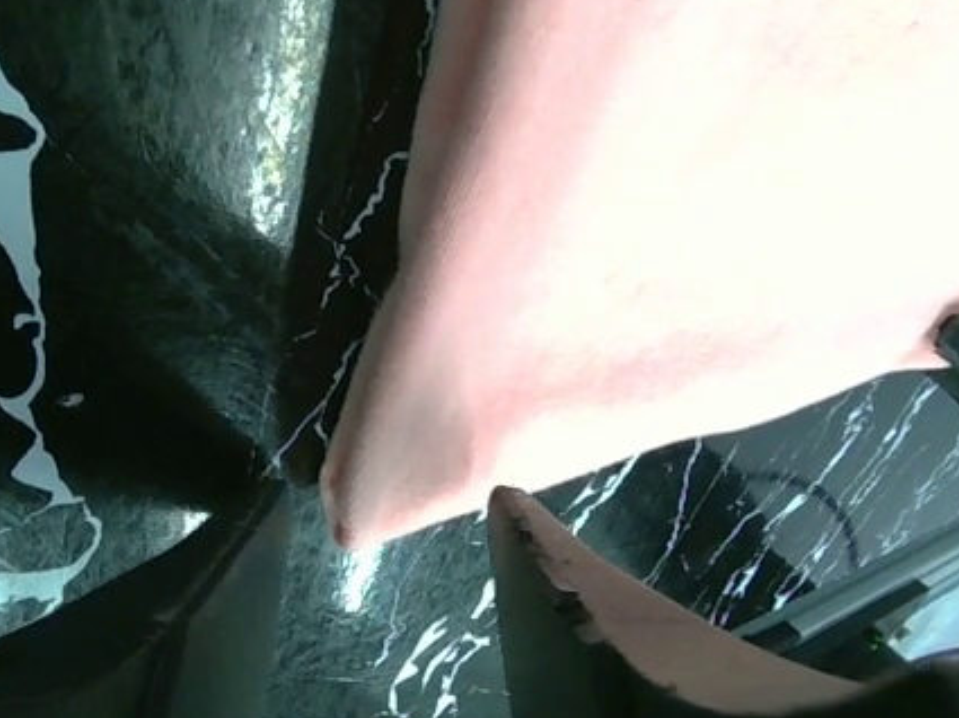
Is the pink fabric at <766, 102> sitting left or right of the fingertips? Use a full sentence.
For alignment with the pink fabric at <766, 102>, the direction of travel is right.
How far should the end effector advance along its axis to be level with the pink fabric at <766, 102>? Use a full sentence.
Counting only the direction the gripper points, the pink fabric at <766, 102> is ahead of the jaw tips by 61mm.
